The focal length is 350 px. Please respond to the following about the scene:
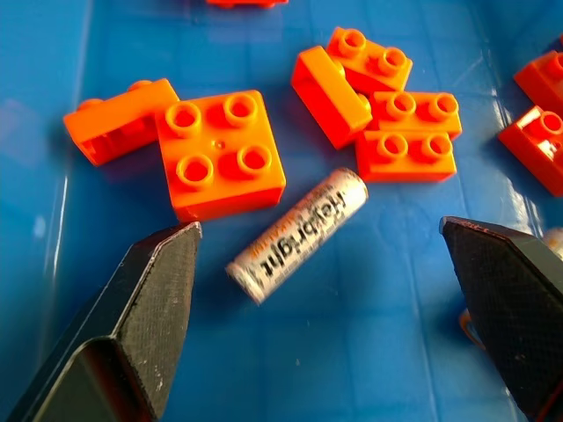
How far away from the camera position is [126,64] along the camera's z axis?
0.392 ft

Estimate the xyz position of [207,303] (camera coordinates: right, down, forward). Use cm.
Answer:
(-2.0, 2.6, 9.7)

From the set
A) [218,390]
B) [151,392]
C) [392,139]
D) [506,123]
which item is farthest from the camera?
[506,123]

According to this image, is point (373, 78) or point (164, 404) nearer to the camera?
point (164, 404)

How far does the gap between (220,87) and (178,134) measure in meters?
0.041

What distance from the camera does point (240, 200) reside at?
97 millimetres

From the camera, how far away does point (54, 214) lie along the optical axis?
98mm

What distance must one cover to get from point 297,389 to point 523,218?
0.100 metres

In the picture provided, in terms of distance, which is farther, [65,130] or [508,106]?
[508,106]

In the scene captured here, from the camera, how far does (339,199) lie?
0.104m

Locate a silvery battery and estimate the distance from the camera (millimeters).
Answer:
(300,232), 98 millimeters

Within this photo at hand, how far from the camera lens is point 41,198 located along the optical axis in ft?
0.321

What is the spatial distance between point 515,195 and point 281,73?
9.8 cm

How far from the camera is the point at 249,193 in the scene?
94mm

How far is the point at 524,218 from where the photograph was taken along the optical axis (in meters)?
0.125

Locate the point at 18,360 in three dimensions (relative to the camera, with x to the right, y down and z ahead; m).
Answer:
(-0.062, 0.036, 0.083)

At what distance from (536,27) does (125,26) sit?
0.180m

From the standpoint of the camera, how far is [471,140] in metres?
0.134
